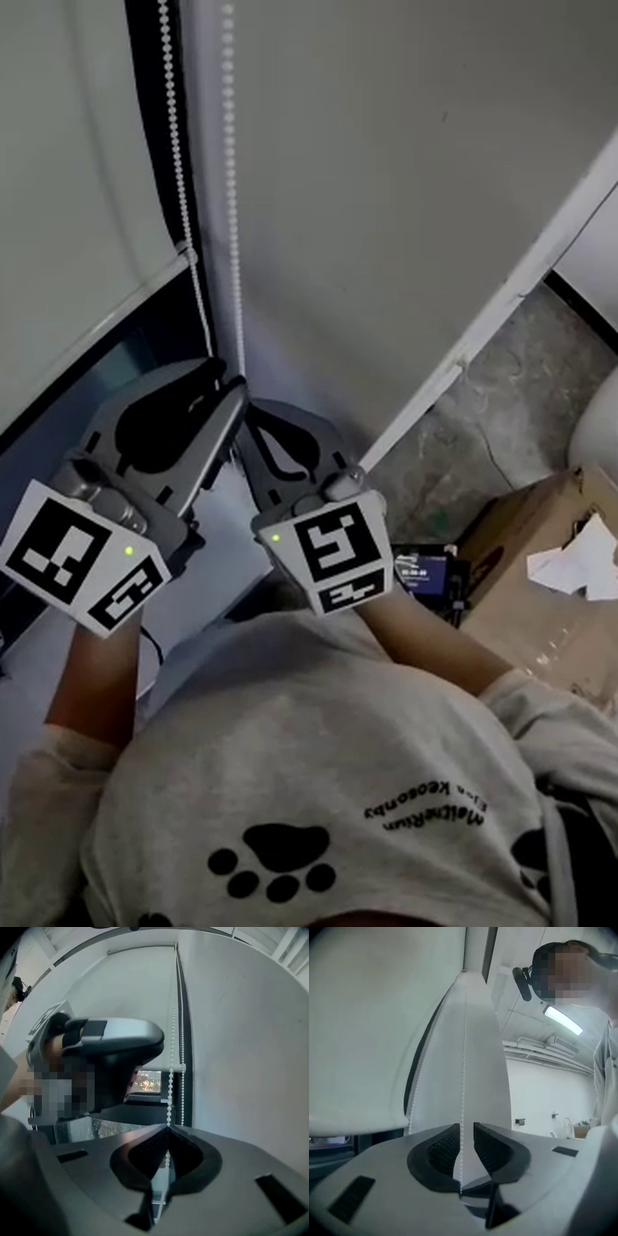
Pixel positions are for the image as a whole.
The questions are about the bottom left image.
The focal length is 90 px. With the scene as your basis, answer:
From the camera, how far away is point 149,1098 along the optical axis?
0.842 ft

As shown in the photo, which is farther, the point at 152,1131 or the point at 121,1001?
the point at 121,1001

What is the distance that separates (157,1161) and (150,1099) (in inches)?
6.97

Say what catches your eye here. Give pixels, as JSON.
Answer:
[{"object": "bead chain", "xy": [170, 1096]}]

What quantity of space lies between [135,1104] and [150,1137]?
20.5 cm

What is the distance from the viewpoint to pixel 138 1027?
0.082 meters

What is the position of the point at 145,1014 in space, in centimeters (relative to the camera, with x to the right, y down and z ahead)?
(-3.2, -19.2, 23.0)

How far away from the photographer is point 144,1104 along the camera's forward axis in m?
0.269

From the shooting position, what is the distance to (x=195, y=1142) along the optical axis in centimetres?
5.9

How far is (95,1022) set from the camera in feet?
0.231

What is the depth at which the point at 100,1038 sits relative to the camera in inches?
2.82

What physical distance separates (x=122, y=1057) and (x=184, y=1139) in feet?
0.341

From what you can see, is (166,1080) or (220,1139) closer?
(220,1139)

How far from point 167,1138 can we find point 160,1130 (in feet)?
0.056

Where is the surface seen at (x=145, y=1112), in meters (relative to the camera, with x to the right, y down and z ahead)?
(-0.028, 0.092, 0.268)

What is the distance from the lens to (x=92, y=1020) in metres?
0.070

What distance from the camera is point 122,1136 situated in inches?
2.87

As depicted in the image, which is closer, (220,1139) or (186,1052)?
(220,1139)
